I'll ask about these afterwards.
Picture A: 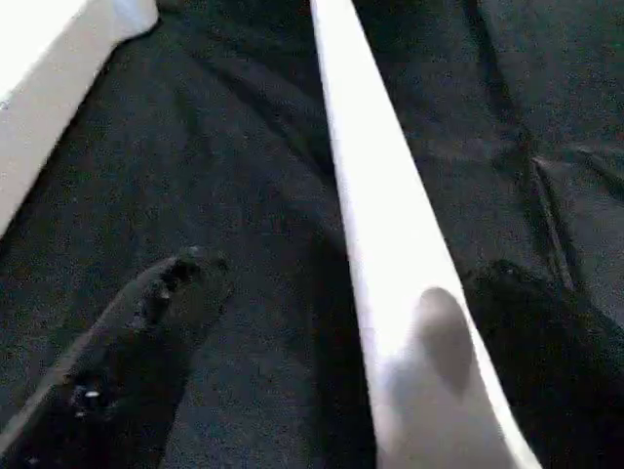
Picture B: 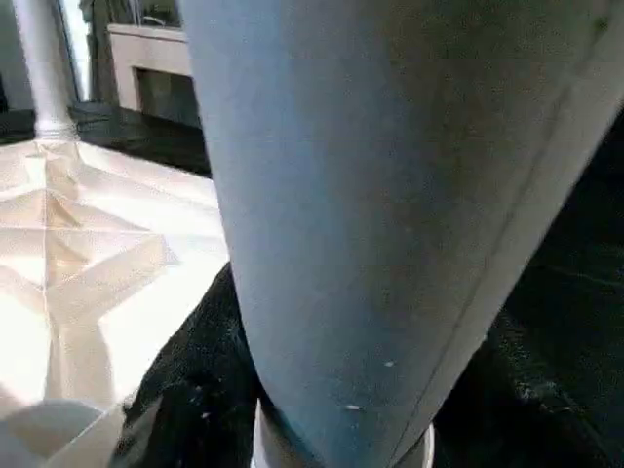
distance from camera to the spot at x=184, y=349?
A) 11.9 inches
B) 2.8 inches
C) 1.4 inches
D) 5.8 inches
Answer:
B) 2.8 inches
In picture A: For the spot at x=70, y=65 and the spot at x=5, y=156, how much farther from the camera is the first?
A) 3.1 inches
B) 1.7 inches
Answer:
B) 1.7 inches
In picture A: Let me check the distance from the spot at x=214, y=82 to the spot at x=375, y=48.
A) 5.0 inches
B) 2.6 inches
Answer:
A) 5.0 inches
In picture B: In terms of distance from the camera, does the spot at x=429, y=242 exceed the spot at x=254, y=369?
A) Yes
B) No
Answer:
B) No
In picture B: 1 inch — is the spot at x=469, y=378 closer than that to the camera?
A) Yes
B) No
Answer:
B) No
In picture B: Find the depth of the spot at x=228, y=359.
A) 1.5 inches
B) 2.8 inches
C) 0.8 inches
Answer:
B) 2.8 inches
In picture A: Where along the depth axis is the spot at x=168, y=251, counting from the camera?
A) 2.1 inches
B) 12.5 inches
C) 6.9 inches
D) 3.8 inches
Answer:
C) 6.9 inches
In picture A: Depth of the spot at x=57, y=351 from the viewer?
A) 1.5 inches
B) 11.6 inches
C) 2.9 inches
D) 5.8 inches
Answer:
D) 5.8 inches
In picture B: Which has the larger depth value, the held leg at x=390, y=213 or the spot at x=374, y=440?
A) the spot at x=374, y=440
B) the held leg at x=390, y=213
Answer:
A) the spot at x=374, y=440
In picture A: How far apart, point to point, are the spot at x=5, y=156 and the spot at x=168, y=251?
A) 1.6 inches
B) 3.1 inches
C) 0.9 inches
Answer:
B) 3.1 inches
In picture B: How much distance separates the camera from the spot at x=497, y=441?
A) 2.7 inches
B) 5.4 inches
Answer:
A) 2.7 inches
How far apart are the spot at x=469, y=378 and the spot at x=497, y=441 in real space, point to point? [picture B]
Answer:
0.5 inches
